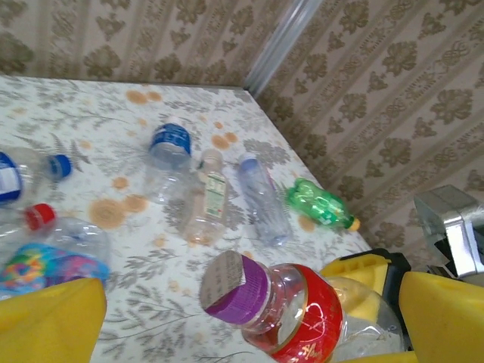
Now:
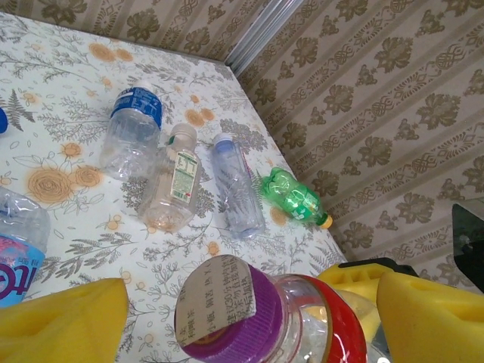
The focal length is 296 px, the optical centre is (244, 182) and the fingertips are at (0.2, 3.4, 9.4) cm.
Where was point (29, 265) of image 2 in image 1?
[100, 277]
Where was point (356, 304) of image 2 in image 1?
[357, 289]
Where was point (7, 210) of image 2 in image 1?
[79, 236]
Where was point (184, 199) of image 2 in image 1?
[217, 214]
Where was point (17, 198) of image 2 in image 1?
[85, 225]
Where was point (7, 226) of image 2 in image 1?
[81, 248]
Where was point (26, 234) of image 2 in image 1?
[94, 253]
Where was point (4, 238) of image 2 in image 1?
[80, 257]
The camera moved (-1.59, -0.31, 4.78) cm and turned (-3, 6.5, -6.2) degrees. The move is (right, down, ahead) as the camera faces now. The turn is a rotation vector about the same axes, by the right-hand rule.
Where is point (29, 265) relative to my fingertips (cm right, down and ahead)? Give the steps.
Match in image 1: (100, 277)
Lens distortion: small
Corrected for the turn = (100, 277) rotated by (3, -6.5, 6.2) degrees = (49, 247)
Shift in x = 49 − 29 = 20 px
Pixels from centre = 49 − 244 = -195 px
Depth = (focal length × move right − pixels from centre × move ahead) ÷ shift = (296 × (-1.59) − (-195) × 4.78) ÷ 20 = (-470.64 − (-932.1)) ÷ 20 = 461.46 ÷ 20 = 23.1 cm
Right of the camera ≈ -17.1 cm
Down from the camera ≈ 6.6 cm
Offset = (right, down, depth) − fingertips = (-17.1, 6.6, 23.1) − (0.2, 3.4, 9.4) = (-17.3, 3.2, 13.7) cm
Between the fingers? no
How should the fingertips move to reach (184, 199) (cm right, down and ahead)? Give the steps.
Match in image 1: (217, 214)
Lens distortion: small
Corrected for the turn = (217, 214) rotated by (3, -6.5, 6.2) degrees = (180, 194)
Shift in y = 194 − 199 = -5 px, too small to triangulate
Depth by eye ≈ 35.2 cm
Right of the camera = (x − centre x) × depth ÷ focal length = (184 − 244) × 35.2 ÷ 296 = -7.1 cm
Down from the camera = (y − centre y) × depth ÷ focal length = (199 − 182) × 35.2 ÷ 296 = 2.0 cm
Offset = (right, down, depth) − fingertips = (-7.1, 2.0, 35.2) − (0.2, 3.4, 9.4) = (-7.3, -1.4, 25.8) cm
Between the fingers? no
